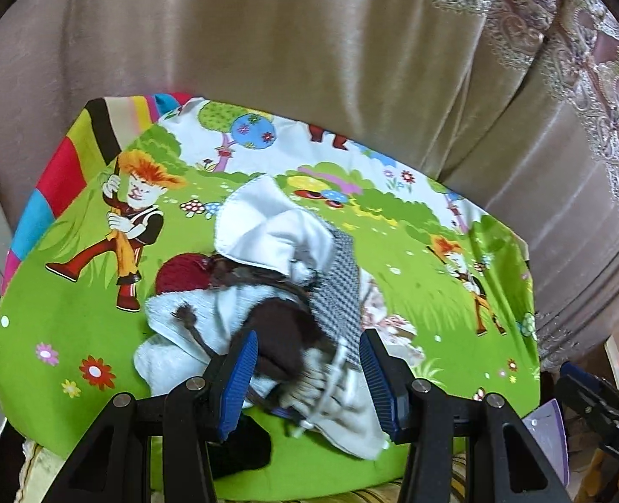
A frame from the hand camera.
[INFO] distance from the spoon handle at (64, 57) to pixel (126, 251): Not in view.
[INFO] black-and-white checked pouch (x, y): (341, 293)
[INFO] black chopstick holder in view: No.
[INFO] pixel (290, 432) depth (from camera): 18.6 centimeters.
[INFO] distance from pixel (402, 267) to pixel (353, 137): 34.2 centimeters.
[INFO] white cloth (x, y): (268, 225)
